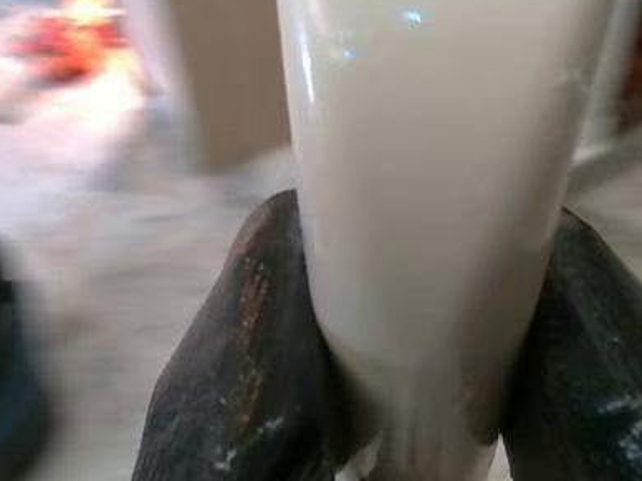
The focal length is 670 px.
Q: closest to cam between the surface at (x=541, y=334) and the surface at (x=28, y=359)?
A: The surface at (x=541, y=334)
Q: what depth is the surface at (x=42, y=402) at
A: Roughly 89.4 centimetres
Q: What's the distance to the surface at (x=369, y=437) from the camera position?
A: Roughly 6.9 centimetres
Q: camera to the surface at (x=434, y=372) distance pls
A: Roughly 6.2 centimetres
